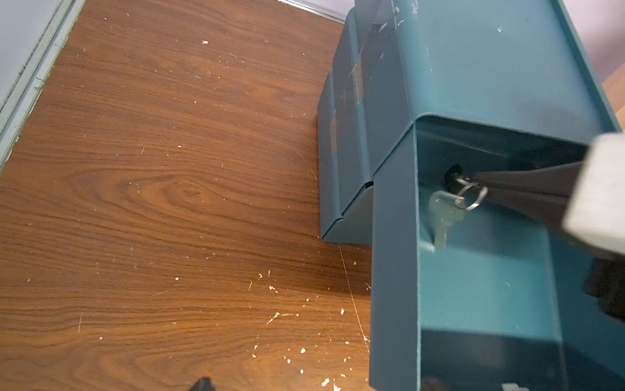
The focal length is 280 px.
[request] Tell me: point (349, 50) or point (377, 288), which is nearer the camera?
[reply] I'd say point (377, 288).
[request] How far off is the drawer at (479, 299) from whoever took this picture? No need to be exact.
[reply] Estimated at 219 mm.
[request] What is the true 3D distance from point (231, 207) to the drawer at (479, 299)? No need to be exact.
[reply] Somewhere around 278 mm.
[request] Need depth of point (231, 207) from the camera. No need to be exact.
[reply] Looks like 354 mm.
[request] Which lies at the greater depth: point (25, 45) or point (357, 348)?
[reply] Looks like point (25, 45).
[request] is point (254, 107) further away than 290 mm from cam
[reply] Yes.
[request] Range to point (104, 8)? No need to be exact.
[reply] I'd estimate 430 mm.
